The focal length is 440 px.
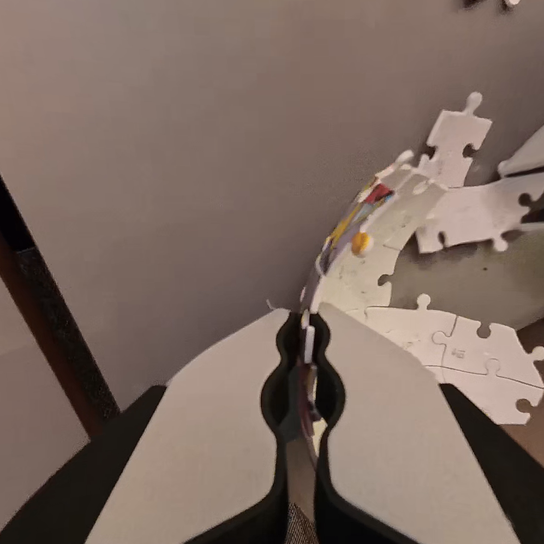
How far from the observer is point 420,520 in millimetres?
59

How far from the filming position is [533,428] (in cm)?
26.5

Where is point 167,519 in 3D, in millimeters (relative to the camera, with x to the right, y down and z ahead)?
(-16, 38, 63)

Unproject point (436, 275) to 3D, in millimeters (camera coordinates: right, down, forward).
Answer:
(72, 4, 189)

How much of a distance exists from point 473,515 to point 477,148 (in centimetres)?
16.2

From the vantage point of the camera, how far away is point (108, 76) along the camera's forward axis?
145 mm

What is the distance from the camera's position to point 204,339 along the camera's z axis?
0.526ft

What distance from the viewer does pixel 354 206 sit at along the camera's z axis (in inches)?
5.30

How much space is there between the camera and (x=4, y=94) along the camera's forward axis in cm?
13.8

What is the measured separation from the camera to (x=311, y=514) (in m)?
0.19

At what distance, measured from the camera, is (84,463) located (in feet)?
0.24

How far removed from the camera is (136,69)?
0.15 metres

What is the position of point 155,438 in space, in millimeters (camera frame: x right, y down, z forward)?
(-21, 32, 79)
